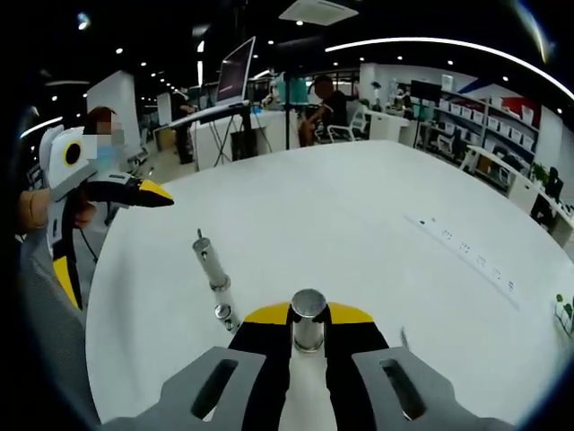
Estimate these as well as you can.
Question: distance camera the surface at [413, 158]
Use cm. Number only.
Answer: 62.3

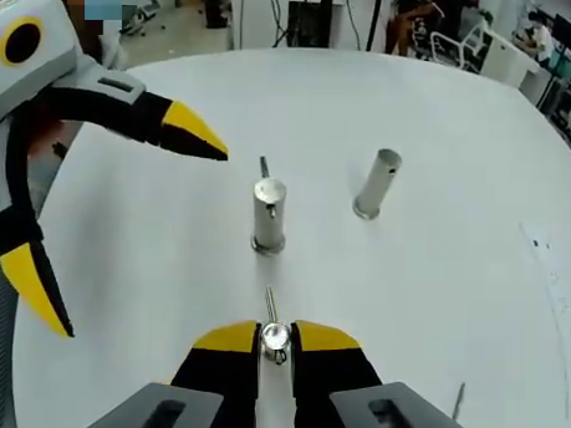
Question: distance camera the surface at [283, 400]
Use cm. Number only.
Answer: 14.0

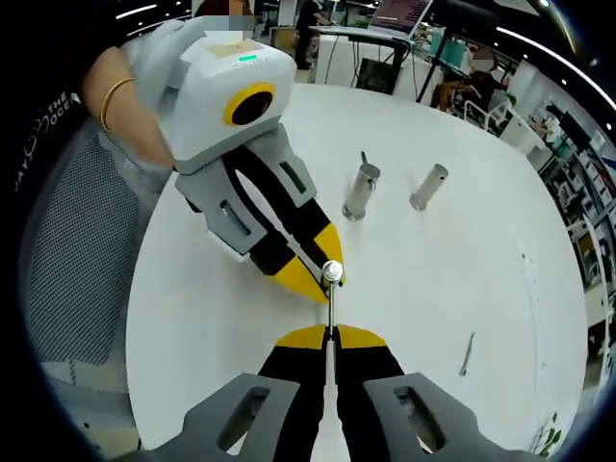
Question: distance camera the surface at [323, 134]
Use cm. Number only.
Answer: 29.6

